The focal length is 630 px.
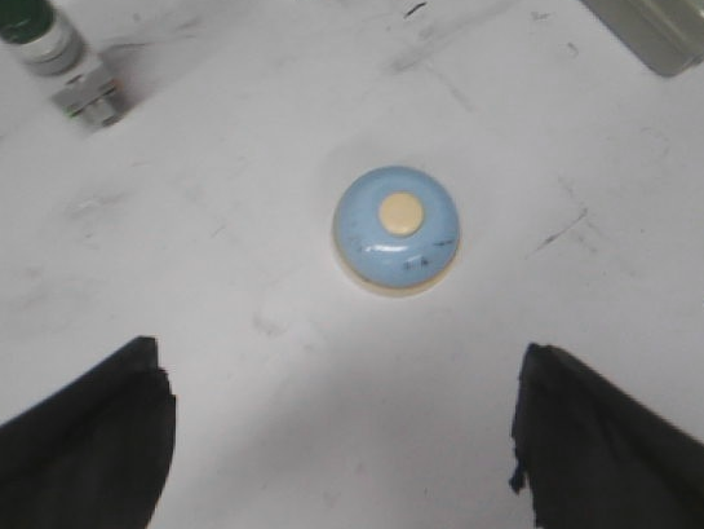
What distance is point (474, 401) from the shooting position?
0.979 feet

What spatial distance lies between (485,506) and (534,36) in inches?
9.45

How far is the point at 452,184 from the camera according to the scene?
322 millimetres

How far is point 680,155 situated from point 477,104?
107 millimetres

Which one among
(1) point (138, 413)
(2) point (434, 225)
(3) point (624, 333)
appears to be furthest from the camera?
(3) point (624, 333)

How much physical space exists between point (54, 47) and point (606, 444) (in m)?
0.26

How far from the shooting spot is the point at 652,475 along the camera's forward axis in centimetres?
7.8

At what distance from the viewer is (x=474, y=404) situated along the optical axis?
0.978ft

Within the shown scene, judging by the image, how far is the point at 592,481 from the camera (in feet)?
0.30

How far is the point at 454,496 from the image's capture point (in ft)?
0.95

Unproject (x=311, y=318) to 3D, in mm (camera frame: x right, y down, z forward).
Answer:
(-19, 26, 305)

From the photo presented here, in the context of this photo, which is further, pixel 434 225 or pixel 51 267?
pixel 51 267

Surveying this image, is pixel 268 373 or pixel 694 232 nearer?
pixel 268 373

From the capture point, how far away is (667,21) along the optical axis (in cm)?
30.6

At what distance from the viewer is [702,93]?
0.34 m

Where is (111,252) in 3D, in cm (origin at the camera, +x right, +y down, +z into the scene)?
(-11.7, -0.6, 31.0)

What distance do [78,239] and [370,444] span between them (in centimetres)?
17.1

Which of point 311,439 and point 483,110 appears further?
point 483,110

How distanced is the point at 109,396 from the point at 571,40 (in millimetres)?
324

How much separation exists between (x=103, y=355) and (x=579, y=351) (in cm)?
22.4

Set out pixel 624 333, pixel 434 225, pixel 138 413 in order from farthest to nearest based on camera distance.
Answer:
pixel 624 333
pixel 434 225
pixel 138 413

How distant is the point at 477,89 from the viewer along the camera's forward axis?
334 millimetres

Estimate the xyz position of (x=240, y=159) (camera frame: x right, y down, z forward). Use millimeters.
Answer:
(-57, -54, 322)
